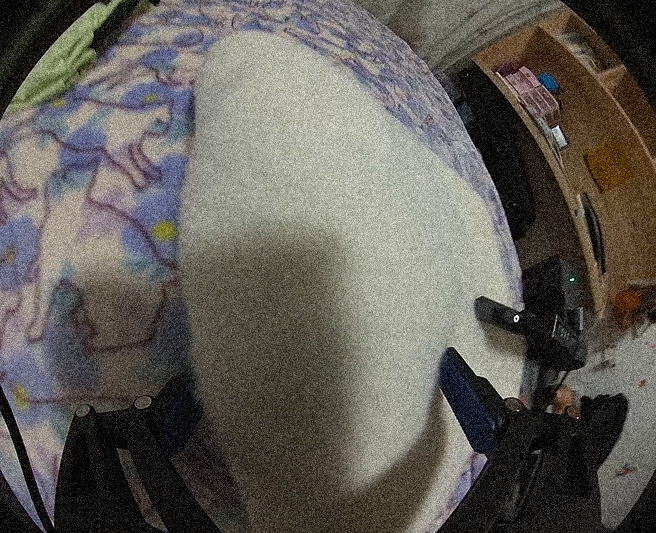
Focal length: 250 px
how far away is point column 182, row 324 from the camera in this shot 10.5 centimeters
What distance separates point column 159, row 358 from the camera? 9.3 centimeters
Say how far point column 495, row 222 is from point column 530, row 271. 27.3 centimeters
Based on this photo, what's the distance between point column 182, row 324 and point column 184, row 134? 12.1 centimeters
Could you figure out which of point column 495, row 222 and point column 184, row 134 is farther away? Point column 495, row 222
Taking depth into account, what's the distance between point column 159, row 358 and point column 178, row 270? 4.4 centimeters
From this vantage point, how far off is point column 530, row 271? 23.9 centimeters
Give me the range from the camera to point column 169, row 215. 11.3 centimeters
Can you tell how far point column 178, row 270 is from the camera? 11.0 centimeters
